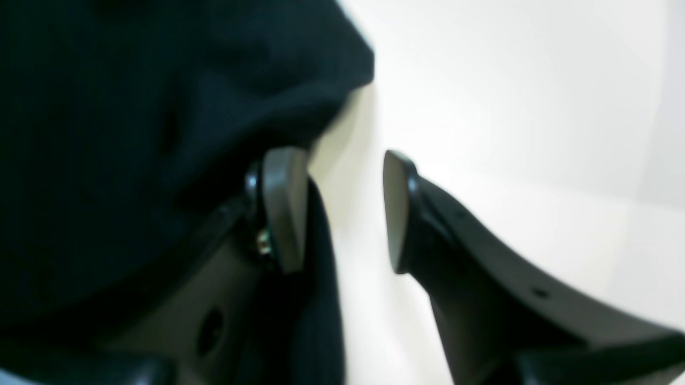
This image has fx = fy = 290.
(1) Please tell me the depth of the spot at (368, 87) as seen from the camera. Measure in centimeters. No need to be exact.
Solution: 16
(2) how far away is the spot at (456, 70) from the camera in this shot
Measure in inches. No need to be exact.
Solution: 7
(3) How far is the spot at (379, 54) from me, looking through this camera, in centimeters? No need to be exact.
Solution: 16
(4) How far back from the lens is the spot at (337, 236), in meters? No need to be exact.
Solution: 0.16
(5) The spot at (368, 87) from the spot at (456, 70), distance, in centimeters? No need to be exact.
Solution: 6
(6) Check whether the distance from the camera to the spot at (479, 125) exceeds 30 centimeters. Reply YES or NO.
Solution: NO
